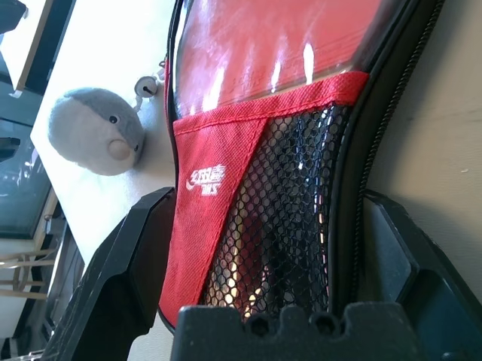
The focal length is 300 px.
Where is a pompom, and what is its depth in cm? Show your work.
Position in the image: (94, 131)
Endpoints: (80, 165), (115, 92)
Size in pixels = √((115 − 80)² + (165 − 92)²) = 81 px
Real size ≈ 6.8 cm
Distance from the camera = focal length × real size / size in pixels = 300 × 6.8 / 81 = 25.2 cm
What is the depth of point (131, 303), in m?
0.080
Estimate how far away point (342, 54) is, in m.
0.122
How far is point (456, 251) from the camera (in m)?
0.092
